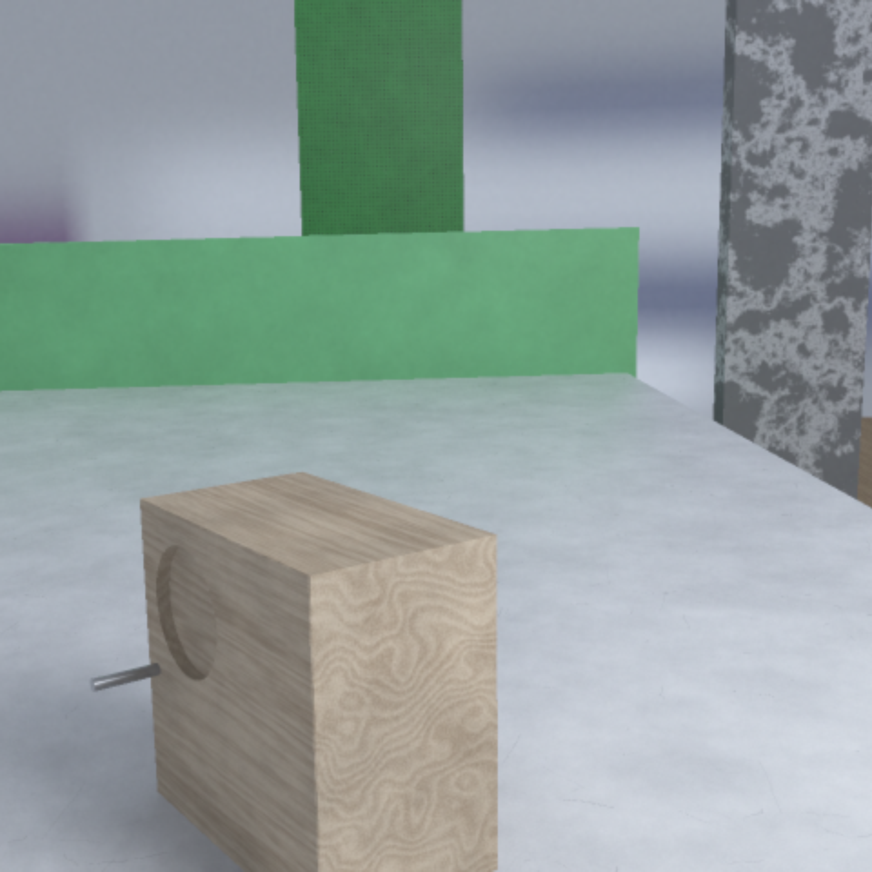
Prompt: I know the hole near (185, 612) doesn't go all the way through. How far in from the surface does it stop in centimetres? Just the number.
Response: 0.5

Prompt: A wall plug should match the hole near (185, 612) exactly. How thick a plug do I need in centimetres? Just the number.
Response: 4.9

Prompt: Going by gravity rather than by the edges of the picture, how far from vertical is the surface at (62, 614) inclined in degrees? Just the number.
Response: 90

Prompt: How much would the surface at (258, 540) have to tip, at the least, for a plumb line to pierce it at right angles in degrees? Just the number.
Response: 1

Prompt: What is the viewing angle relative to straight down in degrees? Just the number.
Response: 79

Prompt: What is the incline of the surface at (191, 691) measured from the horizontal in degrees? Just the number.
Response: 90

